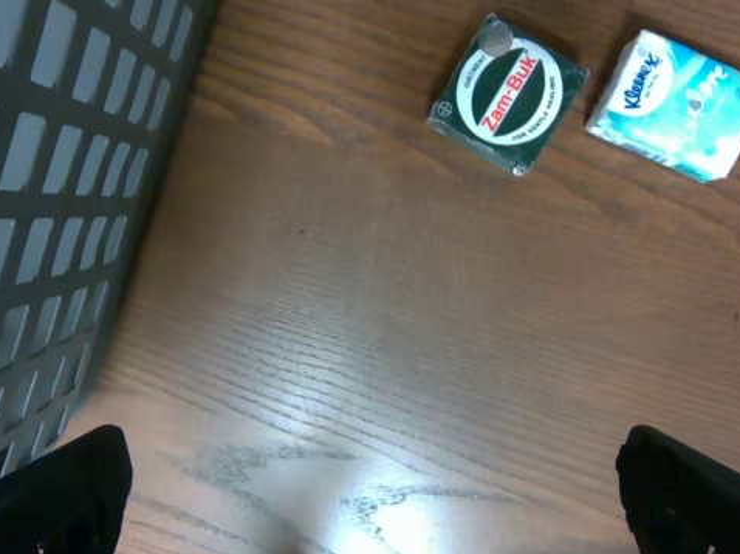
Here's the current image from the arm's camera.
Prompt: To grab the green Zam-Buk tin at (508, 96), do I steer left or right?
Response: right

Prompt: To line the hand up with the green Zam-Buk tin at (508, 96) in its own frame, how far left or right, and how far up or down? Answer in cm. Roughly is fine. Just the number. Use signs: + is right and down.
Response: (7, -4)

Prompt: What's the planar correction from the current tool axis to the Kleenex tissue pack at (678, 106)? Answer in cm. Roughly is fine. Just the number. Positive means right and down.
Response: (16, -4)

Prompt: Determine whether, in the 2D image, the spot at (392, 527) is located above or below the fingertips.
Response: below

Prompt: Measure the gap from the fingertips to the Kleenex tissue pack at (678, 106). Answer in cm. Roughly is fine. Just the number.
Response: 26

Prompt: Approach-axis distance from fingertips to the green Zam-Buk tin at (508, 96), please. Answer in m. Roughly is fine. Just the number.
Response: 0.21

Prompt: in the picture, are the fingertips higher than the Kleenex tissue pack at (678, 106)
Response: no

